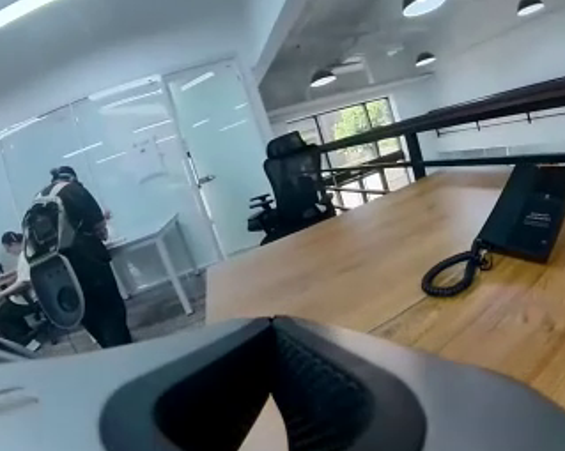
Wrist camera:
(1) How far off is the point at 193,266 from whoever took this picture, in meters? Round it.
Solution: 3.1 metres
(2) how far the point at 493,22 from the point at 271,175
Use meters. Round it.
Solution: 5.3 metres
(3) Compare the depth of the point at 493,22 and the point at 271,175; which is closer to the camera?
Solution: the point at 271,175
